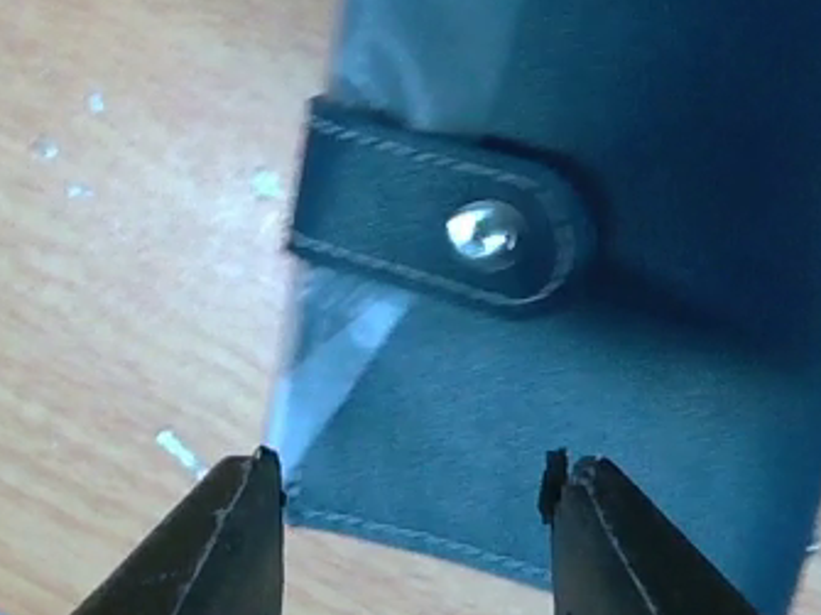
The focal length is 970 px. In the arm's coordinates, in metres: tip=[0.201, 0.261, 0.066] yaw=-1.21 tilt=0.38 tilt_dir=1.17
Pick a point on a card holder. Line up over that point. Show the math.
Card holder: pixel (621, 123)
Where the gripper would land: (491, 370)
Error right in the picture ≈ 0.016 m
Error up in the picture ≈ 0.034 m
Picture right, in the arm's axes = (cos(yaw), sin(yaw)) = (cos(-1.21), sin(-1.21)) = (0.353, -0.936)
Picture up, in the arm's axes = (-sin(yaw), cos(yaw)) = (0.936, 0.353)
Move = error right * picture right + error up * picture up = 0.016 * (0.353, -0.936) + 0.034 * (0.936, 0.353) = (0.037, -0.003) m
Goal = tip + move = (0.201, 0.261) + (0.037, -0.003) = (0.238, 0.258) m
Distance to move = sqrt(0.037^2 + (-0.003)^2) = 0.037 m
Already lined up (within 0.02 m)? 0.037 >= 0.02, so no
